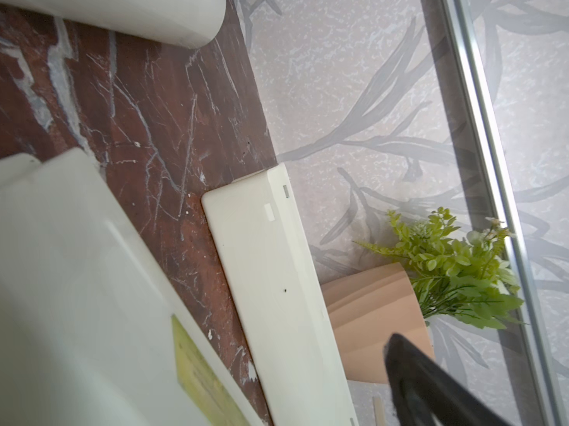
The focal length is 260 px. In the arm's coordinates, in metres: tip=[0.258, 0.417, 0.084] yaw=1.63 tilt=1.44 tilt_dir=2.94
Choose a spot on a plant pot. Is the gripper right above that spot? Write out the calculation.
Plant pot: pixel (370, 299)
Going straight down, the gripper lands at: (113, 371)
Offset right in the picture ≈ 0.391 m
Offset up in the picture ≈ 0.183 m
Picture right, in the arm's axes = (cos(yaw), sin(yaw)) = (cos(1.63), sin(1.63)) = (-0.059, 0.998)
Picture up, in the arm's axes = (-sin(yaw), cos(yaw)) = (-0.998, -0.059)
Move = offset right × picture right + offset up × picture up = 0.391 × (-0.059, 0.998) + 0.183 × (-0.998, -0.059) = (-0.206, 0.379) m
Goal = tip + move = (0.258, 0.417) + (-0.206, 0.379) = (0.052, 0.796) m
Distance to move = √((-0.206)² + 0.379²) = 0.431 m
Lined up (within 0.02 m)? 0.431 ≥ 0.02, so no
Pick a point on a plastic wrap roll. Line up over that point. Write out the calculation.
Plastic wrap roll: pixel (161, 1)
Going straight down, the gripper lands at: (113, 371)
Offset right in the picture ≈ -0.092 m (as if seen from straight overhead; perspective puts the point's pixel right of the landing spot)
Offset up in the picture ≈ 0.144 m
Picture right, in the arm's axes = (cos(yaw), sin(yaw)) = (cos(1.63), sin(1.63)) = (-0.059, 0.998)
Picture up, in the arm's axes = (-sin(yaw), cos(yaw)) = (-0.998, -0.059)
Move = offset right × picture right + offset up × picture up = -0.092 × (-0.059, 0.998) + 0.144 × (-0.998, -0.059) = (-0.138, -0.100) m
Goal = tip + move = (0.258, 0.417) + (-0.138, -0.100) = (0.120, 0.317) m
Distance to move = √((-0.138)² + (-0.100)²) = 0.170 m
Lined up before moving (within 0.02 m)? 0.170 ≥ 0.02, so no
